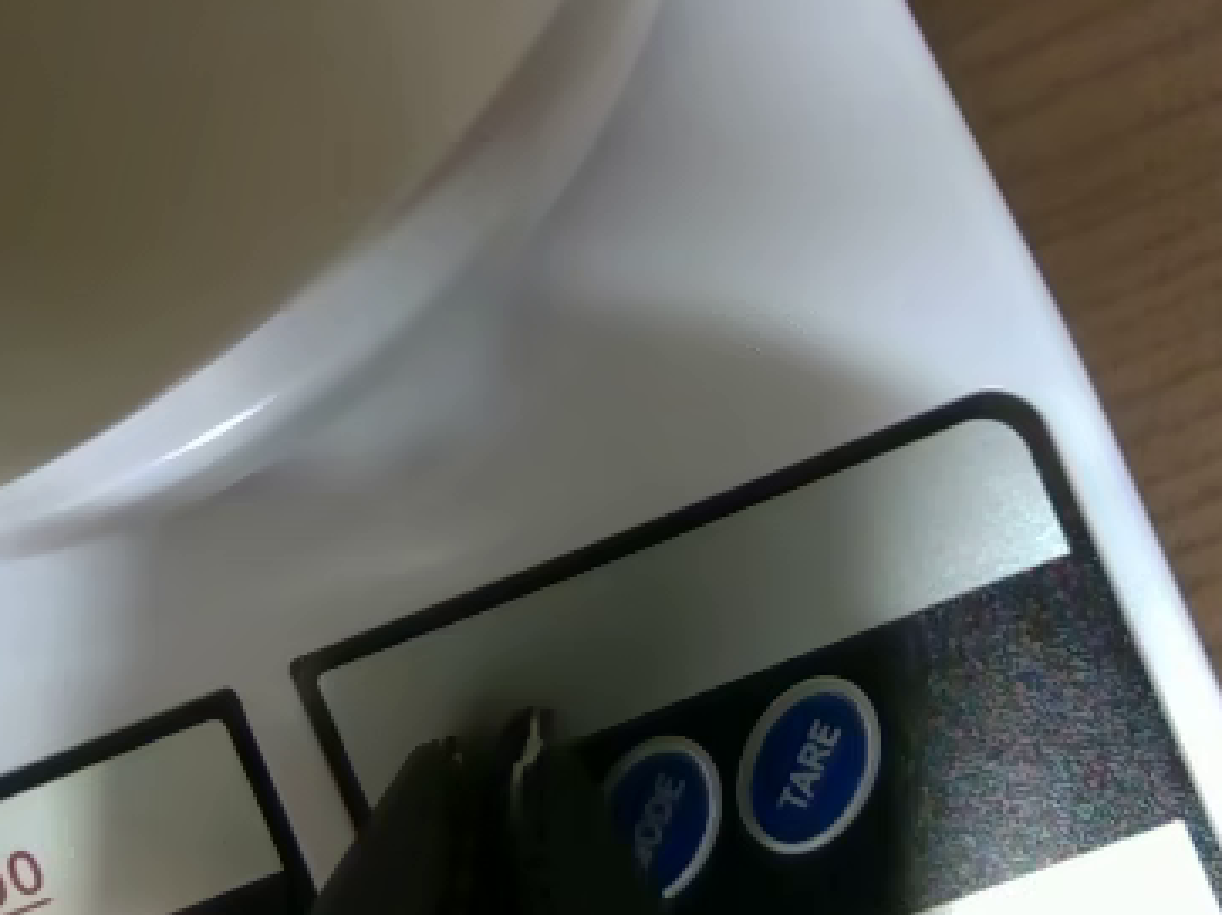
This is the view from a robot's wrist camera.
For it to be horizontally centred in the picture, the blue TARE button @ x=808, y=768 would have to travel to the left.
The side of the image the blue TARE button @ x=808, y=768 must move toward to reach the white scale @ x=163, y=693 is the left.
